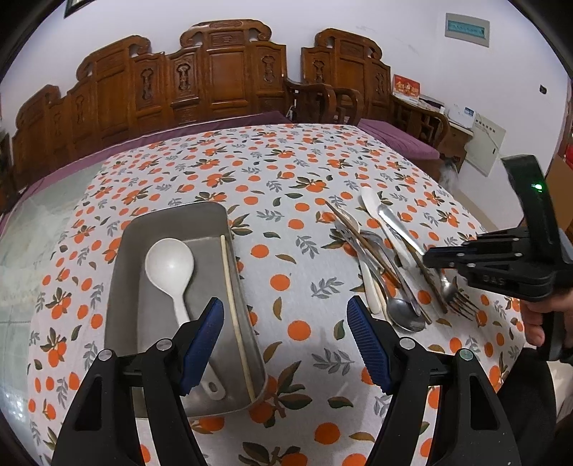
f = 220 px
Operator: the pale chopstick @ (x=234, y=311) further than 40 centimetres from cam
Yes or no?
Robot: No
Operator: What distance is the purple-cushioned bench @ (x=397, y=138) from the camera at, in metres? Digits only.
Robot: 0.948
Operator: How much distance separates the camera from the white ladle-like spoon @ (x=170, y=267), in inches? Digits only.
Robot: 8.3
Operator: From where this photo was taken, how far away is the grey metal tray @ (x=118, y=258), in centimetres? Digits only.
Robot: 17.0
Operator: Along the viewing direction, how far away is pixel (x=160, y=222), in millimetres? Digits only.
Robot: 225
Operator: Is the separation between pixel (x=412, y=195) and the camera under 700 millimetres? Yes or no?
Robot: Yes
